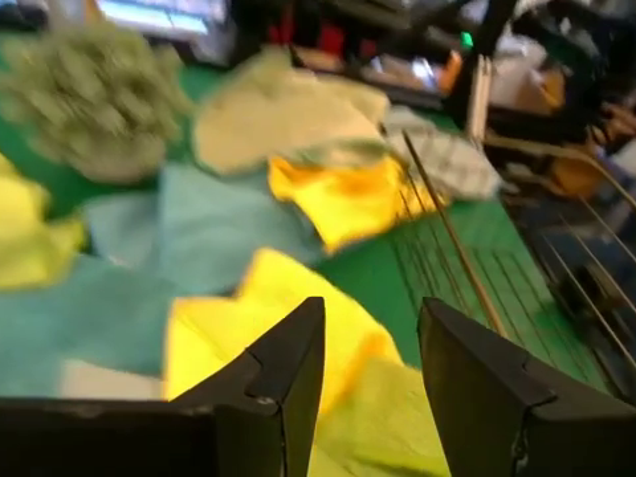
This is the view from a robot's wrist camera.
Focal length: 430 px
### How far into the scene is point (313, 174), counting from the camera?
The camera is separated from point (313, 174) by 44.5cm.

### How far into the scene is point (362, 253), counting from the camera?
The camera is separated from point (362, 253) by 44.7cm.

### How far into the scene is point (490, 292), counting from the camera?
The camera is separated from point (490, 292) by 44.9cm.

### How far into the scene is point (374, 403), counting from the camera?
The camera is separated from point (374, 403) by 23.4cm.

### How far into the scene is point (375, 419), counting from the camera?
The camera is separated from point (375, 419) by 22.6cm.

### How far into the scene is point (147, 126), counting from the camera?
The camera is separated from point (147, 126) by 37.9cm.

